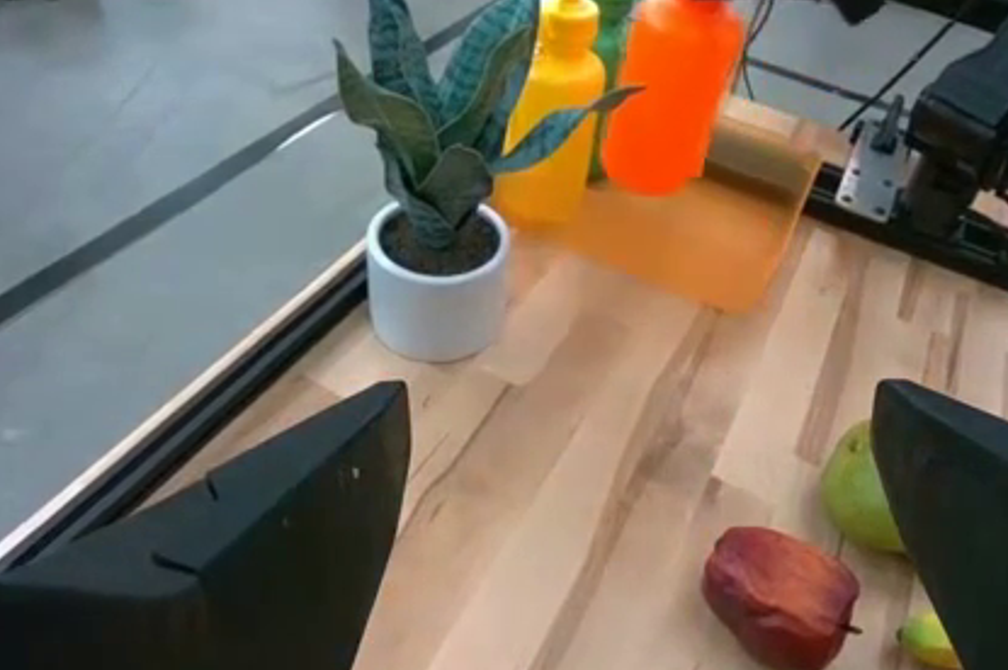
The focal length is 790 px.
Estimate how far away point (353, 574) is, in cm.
8.6
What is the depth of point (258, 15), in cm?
271.3
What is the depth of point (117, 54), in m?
2.397
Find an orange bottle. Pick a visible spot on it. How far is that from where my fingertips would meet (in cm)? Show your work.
Where the fingertips would meet: pixel (648, 409), depth ≈ 11.0 cm
Orange bottle: pixel (671, 59), depth ≈ 49.9 cm
Forward = object depth - fingertip depth = 49.9 - 11.0 = 38.9 cm
Right of the fingertips ≈ 5.1 cm
Down from the fingertips ≈ -15.4 cm
Straight-line distance = sqrt(forward^2 + right^2 + down^2) = sqrt(38.9^2 + 5.1^2 + (-15.4)^2) = 42.1 cm
